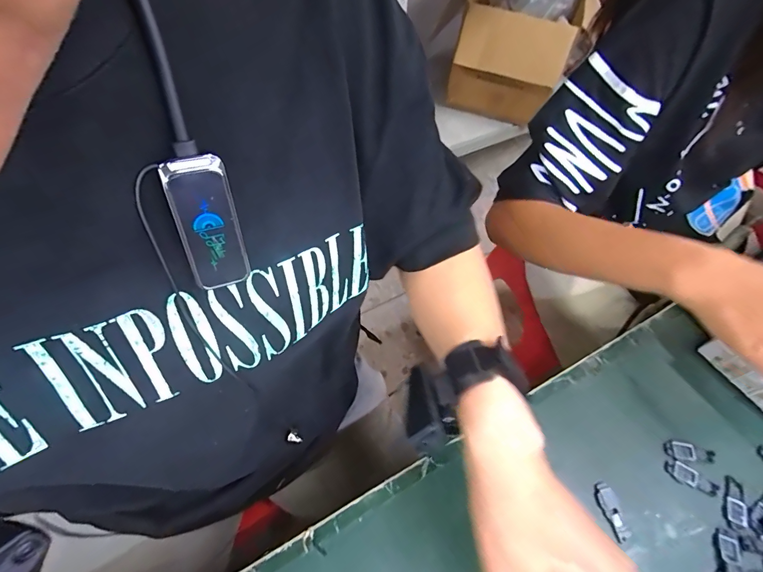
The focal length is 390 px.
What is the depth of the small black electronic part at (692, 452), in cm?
33.5
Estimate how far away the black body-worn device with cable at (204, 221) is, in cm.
18.5
